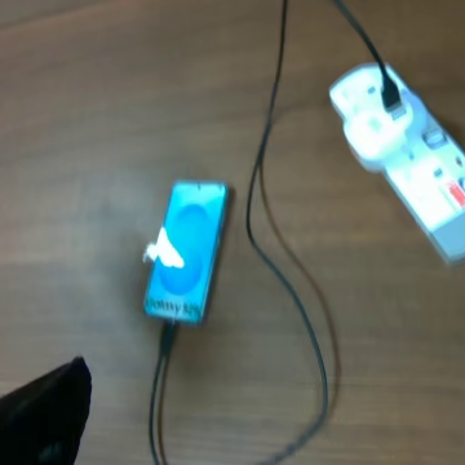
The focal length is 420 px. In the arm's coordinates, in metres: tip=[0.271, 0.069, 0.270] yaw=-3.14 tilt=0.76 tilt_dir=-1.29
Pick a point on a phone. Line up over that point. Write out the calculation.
Phone: at (185, 247)
Going straight down, the gripper lands at: (377, 367)
Error right in the picture ≈ -0.189 m
Error up in the picture ≈ 0.115 m
Picture right, in the arm's axes = (cos(yaw), sin(yaw)) = (cos(-3.14), sin(-3.14)) = (-1.000, -0.002)
Picture up, in the arm's axes = (-sin(yaw), cos(yaw)) = (0.002, -1.000)
Move = error right × picture right + error up × picture up = -0.189 × (-1.000, -0.002) + 0.115 × (0.002, -1.000) = (0.189, -0.115) m
Goal = tip + move = (0.271, 0.069) + (0.189, -0.115) = (0.460, -0.046) m
Length of the move = √(0.189² + (-0.115)²) = 0.221 m
Lined up to begin with (within 0.02 m)? 0.221 ≥ 0.02, so no
